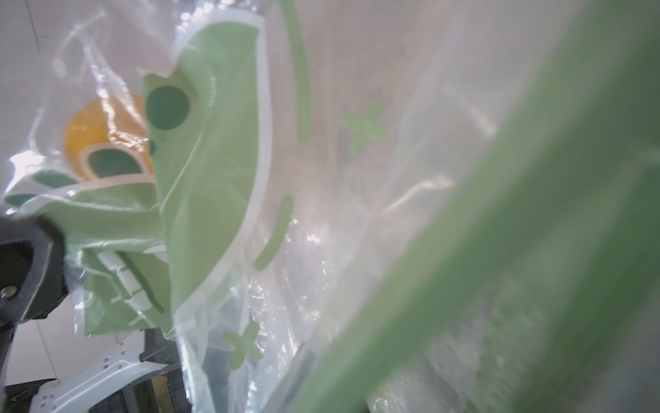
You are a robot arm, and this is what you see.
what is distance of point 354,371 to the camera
Point 354,371 sits about 9.5 cm away.
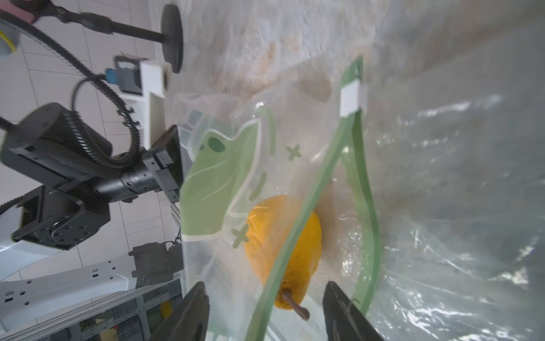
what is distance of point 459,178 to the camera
Point 459,178 sits about 10.0 cm away.
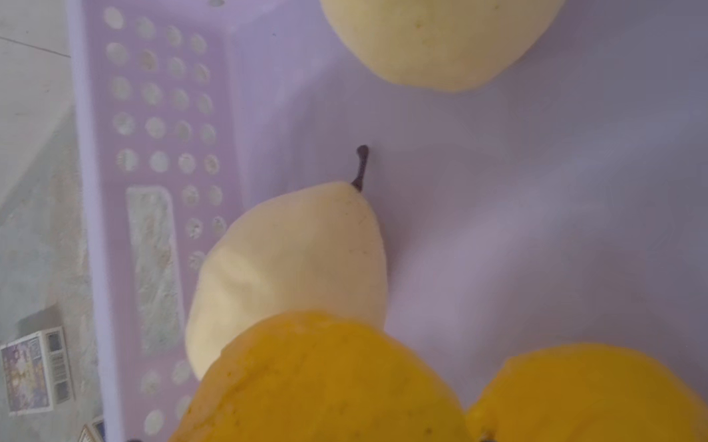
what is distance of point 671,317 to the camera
Point 671,317 sits about 15.2 cm away.
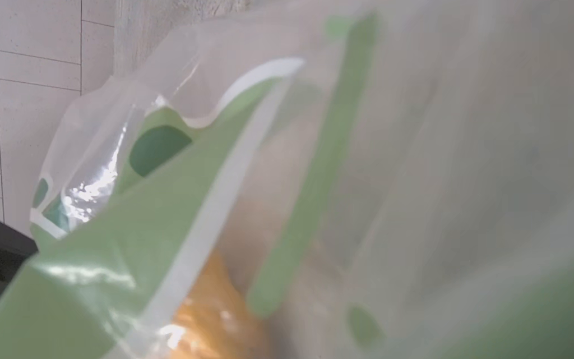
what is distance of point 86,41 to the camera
Point 86,41 sits about 61.5 cm away.
